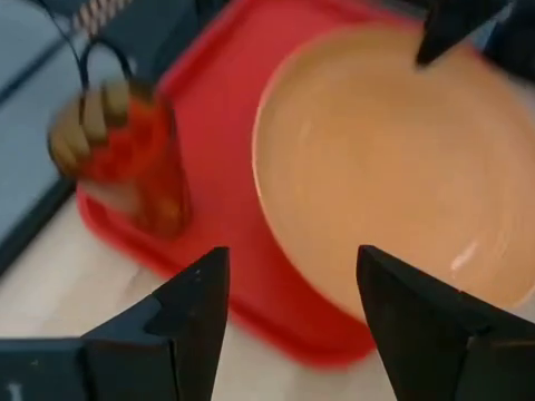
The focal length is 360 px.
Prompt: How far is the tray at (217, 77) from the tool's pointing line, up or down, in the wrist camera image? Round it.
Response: up 5 centimetres

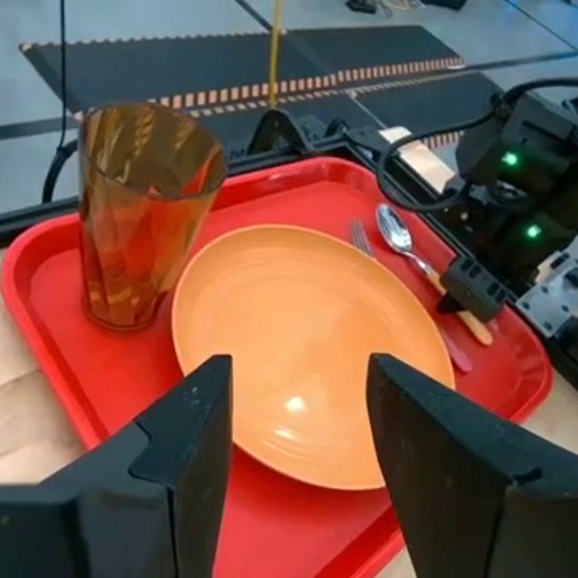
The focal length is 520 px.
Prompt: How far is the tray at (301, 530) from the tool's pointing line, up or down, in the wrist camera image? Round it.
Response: down 22 centimetres

